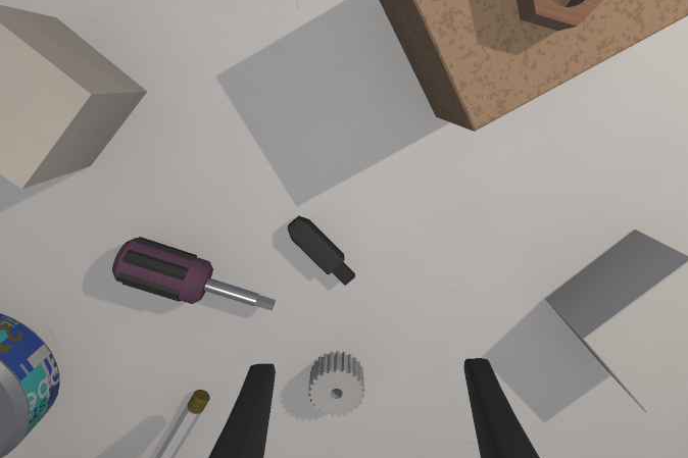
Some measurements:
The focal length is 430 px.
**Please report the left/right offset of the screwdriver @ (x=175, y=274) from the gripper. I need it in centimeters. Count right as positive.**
-9.9

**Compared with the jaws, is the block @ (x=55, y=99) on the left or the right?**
left

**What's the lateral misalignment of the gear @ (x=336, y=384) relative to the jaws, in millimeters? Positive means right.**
-18

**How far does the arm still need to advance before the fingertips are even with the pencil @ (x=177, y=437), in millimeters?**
68

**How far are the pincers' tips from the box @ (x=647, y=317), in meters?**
0.170

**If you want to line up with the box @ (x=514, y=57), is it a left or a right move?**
right

